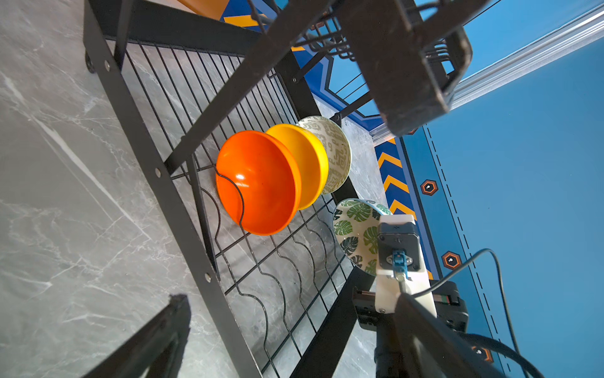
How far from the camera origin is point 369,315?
237mm

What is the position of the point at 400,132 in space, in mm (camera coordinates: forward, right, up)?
(72, 36, 17)

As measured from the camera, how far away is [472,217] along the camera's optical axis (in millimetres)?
556

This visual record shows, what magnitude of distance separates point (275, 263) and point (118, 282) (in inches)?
6.88

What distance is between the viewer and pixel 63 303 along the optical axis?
0.16 metres

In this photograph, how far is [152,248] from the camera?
0.21m

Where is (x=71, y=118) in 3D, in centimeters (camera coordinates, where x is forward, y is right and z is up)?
(19.7, -20.9, 5.9)

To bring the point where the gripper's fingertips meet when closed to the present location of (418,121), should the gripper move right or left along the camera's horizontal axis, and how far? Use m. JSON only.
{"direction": "right", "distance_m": 0.039}

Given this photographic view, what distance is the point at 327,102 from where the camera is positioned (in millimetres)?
606

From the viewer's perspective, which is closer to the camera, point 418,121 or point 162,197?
point 418,121

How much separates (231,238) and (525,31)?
0.74 m

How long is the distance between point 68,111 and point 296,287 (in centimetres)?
32.2

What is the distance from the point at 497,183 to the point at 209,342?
0.69 m

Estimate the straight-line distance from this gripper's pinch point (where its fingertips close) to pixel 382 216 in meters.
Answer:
0.14

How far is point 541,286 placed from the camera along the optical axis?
45.6cm

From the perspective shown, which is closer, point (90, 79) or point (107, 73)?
point (107, 73)

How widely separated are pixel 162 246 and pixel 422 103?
9.71 inches

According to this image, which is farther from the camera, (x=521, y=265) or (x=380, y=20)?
(x=521, y=265)

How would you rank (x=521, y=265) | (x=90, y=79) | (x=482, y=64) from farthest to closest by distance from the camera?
(x=482, y=64) → (x=521, y=265) → (x=90, y=79)

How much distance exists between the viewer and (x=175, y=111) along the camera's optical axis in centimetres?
26.6

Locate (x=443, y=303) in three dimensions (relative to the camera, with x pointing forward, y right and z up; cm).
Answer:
(19.9, 13.9, -10.4)

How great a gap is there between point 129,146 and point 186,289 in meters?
0.15

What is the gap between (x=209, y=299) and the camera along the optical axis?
0.21 meters

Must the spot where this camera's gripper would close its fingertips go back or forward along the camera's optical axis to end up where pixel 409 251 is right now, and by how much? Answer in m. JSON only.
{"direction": "forward", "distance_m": 0.078}

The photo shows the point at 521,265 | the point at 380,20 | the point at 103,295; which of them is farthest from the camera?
the point at 521,265

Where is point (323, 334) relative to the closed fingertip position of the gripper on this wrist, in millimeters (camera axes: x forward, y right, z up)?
(197, 38, -141)

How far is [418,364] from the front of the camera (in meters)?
0.08
